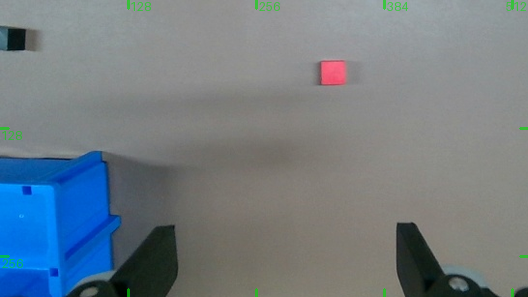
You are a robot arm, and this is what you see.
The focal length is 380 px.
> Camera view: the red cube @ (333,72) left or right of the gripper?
right
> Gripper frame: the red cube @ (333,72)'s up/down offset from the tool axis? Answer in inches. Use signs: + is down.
-1.8
